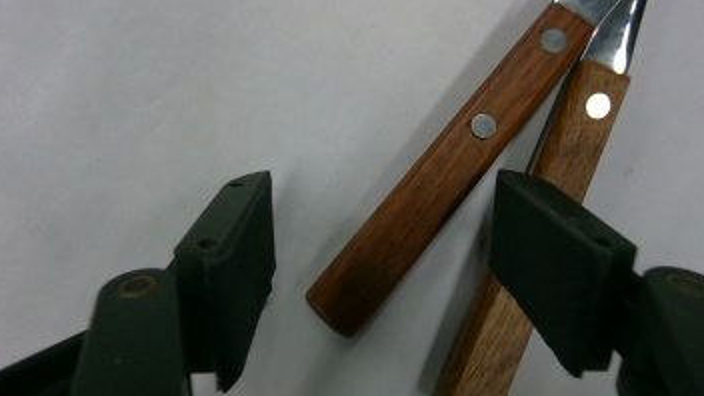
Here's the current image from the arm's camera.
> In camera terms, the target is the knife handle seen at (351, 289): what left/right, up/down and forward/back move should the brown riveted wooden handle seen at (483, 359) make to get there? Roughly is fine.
left by 3 cm, up by 2 cm, back by 0 cm
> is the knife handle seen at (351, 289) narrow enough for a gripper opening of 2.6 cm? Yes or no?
yes
